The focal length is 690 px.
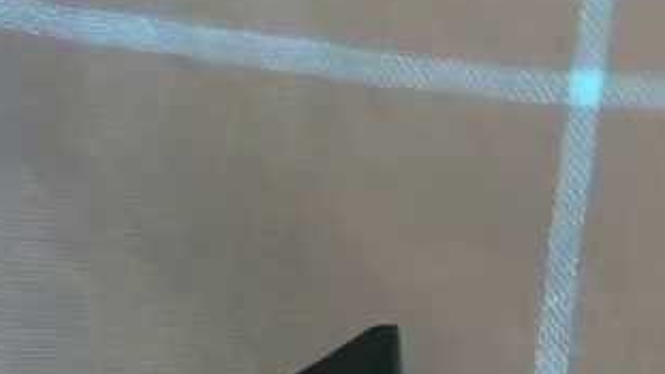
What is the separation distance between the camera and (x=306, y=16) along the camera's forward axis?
151 millimetres

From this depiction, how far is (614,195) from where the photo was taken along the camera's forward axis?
5.46 inches

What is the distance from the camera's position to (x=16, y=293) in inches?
6.28

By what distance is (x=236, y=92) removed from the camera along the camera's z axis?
15.3 centimetres

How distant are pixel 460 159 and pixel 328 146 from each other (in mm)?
28

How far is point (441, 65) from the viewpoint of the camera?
0.479 ft

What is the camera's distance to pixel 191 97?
0.155 m

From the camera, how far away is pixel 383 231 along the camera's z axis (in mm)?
147

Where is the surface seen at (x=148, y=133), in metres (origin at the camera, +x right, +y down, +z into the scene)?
(-0.037, -0.011, 0.156)

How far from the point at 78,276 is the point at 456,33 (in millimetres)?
95

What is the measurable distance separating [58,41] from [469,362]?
0.357ft

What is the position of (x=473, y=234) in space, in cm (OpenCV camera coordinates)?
(3.0, 1.0, 14.3)

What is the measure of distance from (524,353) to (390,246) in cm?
3.7

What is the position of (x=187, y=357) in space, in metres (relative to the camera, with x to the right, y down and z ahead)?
(-0.030, 0.037, 0.153)

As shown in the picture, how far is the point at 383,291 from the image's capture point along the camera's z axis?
0.146 m

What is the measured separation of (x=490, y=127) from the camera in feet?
0.472

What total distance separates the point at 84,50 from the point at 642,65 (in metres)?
0.117

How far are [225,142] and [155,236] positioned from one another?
0.081ft
